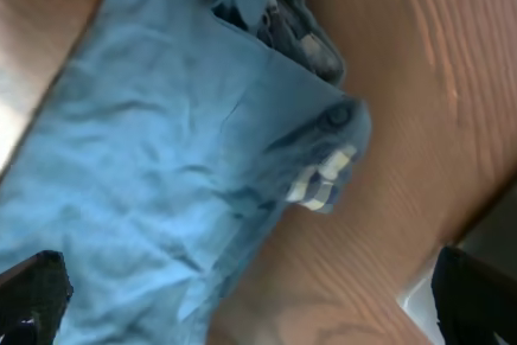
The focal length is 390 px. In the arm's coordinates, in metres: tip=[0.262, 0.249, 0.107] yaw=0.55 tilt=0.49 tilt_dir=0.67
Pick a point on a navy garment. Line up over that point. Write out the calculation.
Navy garment: at (189, 125)
Where the gripper would land: (139, 131)
Offset right in the picture ~ 0.022 m
Offset up in the picture ~ 0.001 m
Picture right, in the arm's axes = (cos(yaw), sin(yaw)) = (cos(0.55), sin(0.55)) = (0.853, 0.523)
Picture up, in the arm's axes = (-sin(yaw), cos(yaw)) = (-0.523, 0.853)
Move = offset right * picture right + offset up * picture up = 0.022 * (0.853, 0.523) + 0.001 * (-0.523, 0.853) = (0.018, 0.012) m
New position = tip + move = (0.262, 0.249) + (0.018, 0.012) = (0.280, 0.261) m
Length of the move = sqrt(0.018**2 + 0.012**2) = 0.022 m
Lined up already (within 0.02 m)? 0.022 >= 0.02, so no
